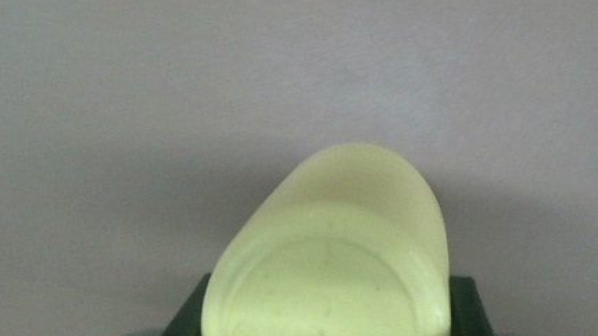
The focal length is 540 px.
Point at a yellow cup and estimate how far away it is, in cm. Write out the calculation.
Position in the image: (326, 306)
Opposite edges: (207, 291), (447, 291)
Apparent span = 447 - 207 = 240 px
Physical span ≈ 5.4 cm
Depth = focal length × physical span / apparent span = 540 × 5.4 / 240 = 12.2 cm
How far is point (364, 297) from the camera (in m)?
0.117
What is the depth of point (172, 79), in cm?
24.2
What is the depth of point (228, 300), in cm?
11.9
